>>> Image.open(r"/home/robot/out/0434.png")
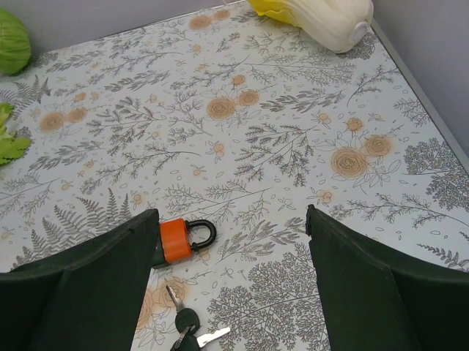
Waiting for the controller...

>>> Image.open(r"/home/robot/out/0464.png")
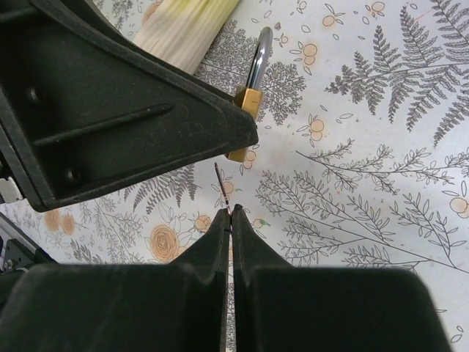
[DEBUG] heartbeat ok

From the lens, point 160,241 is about 30.3 centimeters away.
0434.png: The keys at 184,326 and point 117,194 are 17.8 centimeters apart.
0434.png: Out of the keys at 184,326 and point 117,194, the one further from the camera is point 117,194.
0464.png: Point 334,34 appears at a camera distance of 21.5 centimeters.
